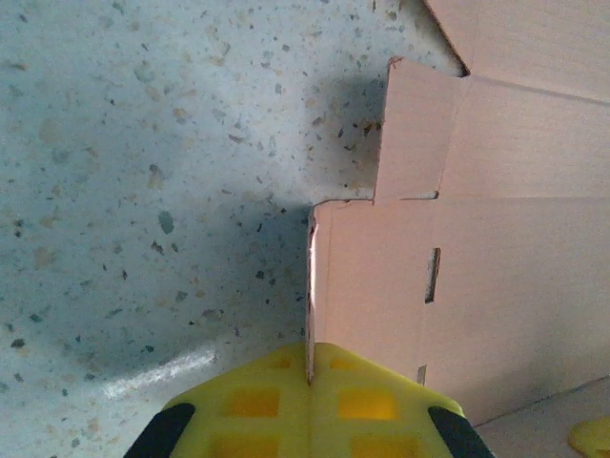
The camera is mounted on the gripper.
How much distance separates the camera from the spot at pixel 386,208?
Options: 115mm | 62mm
115mm
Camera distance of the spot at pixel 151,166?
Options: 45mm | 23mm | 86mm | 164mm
86mm
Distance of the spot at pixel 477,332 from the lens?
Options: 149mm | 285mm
149mm
